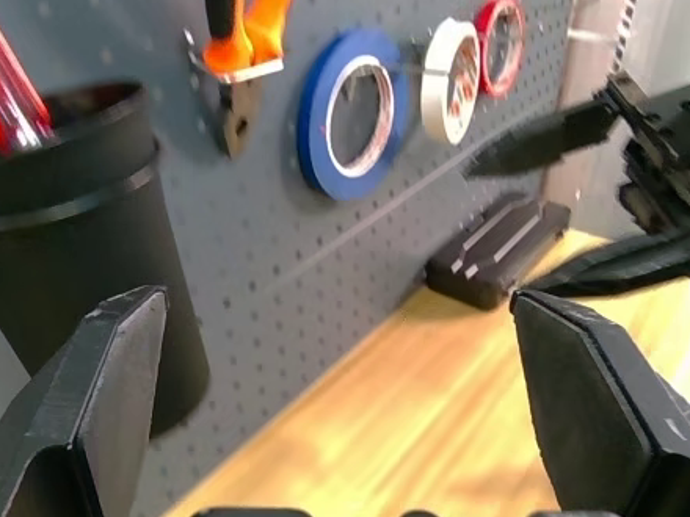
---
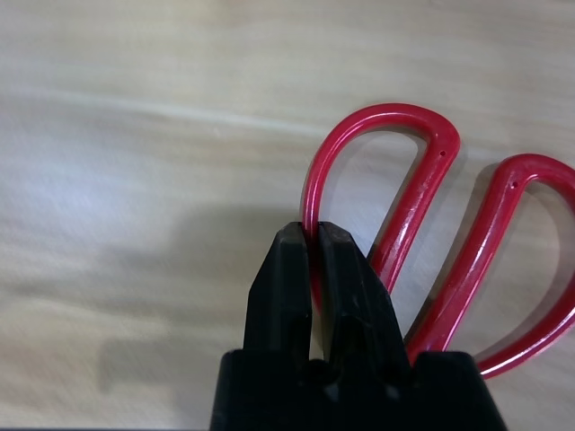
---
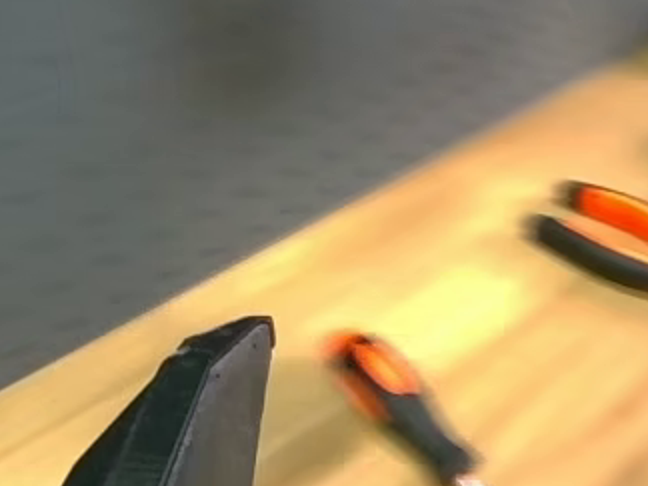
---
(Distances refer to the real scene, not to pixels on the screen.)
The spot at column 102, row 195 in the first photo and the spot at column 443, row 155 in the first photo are 45.7 centimeters apart.
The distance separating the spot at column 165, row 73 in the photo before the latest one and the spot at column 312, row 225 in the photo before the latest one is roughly 7.9 centimeters.
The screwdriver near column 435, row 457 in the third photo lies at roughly 31.4 centimeters from the camera.
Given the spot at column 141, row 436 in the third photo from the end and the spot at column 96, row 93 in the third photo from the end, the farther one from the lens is the spot at column 96, row 93 in the third photo from the end.
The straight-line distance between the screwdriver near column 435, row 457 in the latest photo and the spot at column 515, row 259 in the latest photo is 13.6 centimeters.
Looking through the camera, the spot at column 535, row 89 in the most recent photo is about 49.7 centimeters away.
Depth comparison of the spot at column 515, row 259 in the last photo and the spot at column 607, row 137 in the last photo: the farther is the spot at column 607, row 137 in the last photo.
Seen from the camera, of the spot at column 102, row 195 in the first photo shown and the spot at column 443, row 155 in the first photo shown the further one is the spot at column 443, row 155 in the first photo shown.
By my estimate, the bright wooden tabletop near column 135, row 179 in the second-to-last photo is 12.7 centimeters from the camera.
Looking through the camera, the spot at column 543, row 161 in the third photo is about 46.7 centimeters away.
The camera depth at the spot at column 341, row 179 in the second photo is 12.1 centimeters.
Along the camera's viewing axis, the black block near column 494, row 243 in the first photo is 66.4 centimeters out.
